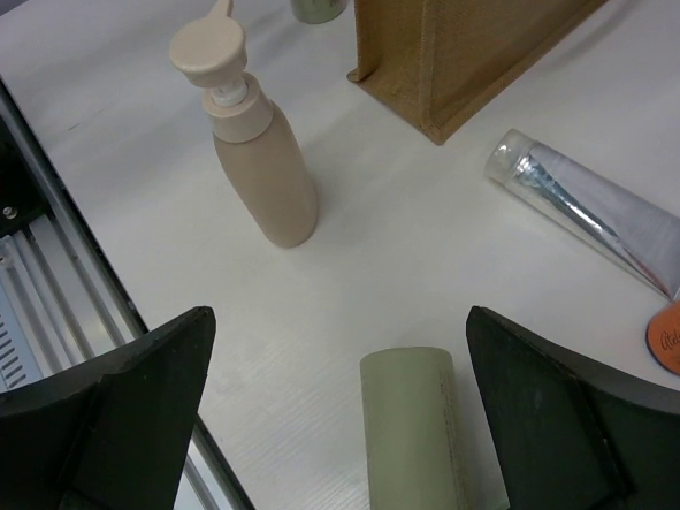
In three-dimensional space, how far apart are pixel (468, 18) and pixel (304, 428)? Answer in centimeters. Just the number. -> 36.0
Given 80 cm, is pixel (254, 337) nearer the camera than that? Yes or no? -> Yes
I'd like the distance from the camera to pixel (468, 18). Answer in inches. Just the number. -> 14.2
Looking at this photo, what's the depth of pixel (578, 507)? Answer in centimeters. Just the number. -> 7.9
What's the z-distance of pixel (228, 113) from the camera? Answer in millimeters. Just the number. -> 300
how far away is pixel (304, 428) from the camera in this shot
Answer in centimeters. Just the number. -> 37.0
